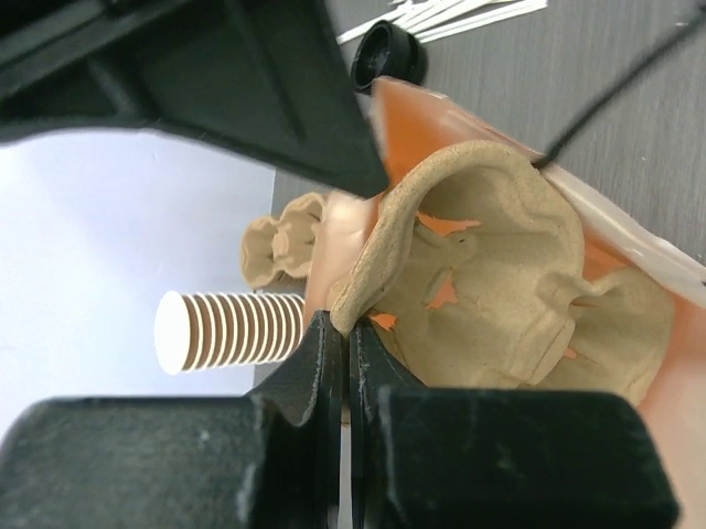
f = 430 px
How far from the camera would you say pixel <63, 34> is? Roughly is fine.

roughly 101 millimeters

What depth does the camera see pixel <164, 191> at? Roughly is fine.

roughly 680 millimeters

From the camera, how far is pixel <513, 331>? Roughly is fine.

roughly 171 millimeters

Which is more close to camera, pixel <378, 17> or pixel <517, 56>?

pixel <517, 56>

